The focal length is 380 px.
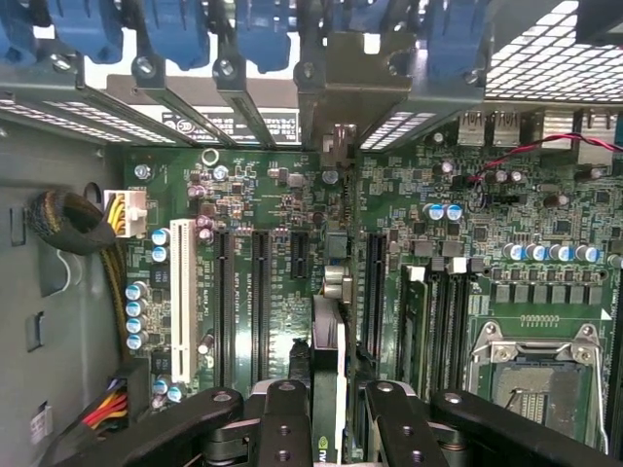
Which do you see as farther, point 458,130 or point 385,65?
point 458,130

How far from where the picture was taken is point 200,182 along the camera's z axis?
0.204 metres

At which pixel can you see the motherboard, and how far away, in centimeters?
(252,203), 20.6 centimeters

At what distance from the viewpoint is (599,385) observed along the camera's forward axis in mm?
216

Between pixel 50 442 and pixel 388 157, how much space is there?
0.204 metres

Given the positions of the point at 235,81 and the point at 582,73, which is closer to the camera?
the point at 235,81

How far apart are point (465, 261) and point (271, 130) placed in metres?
0.115

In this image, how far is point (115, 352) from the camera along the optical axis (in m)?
0.209

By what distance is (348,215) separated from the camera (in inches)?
8.11

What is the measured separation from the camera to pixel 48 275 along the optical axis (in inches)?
6.18

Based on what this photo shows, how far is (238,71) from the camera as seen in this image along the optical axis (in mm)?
94

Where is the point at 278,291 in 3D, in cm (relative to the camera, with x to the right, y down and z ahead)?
(-1.7, 2.9, 21.0)

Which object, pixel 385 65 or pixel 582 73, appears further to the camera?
pixel 582 73

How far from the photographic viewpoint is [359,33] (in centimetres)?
9.3

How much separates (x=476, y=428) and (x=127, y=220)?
16.6cm

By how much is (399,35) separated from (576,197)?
0.566 ft

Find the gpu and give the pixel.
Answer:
(329, 321)

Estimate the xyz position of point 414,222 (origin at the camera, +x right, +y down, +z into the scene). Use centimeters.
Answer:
(5.6, -0.8, 20.7)

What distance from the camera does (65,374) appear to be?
0.559 ft
